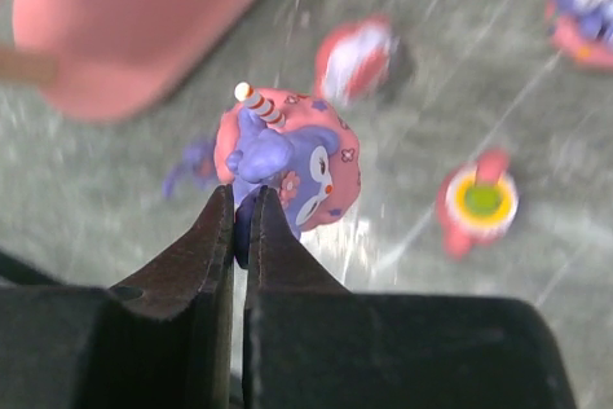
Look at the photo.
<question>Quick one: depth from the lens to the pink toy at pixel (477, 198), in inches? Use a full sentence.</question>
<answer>From where the picture was taken, the pink toy at pixel (477, 198) is about 9.8in away.</answer>
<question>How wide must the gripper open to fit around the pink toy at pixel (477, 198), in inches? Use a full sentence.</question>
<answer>The width of the pink toy at pixel (477, 198) is 1.5in.</answer>
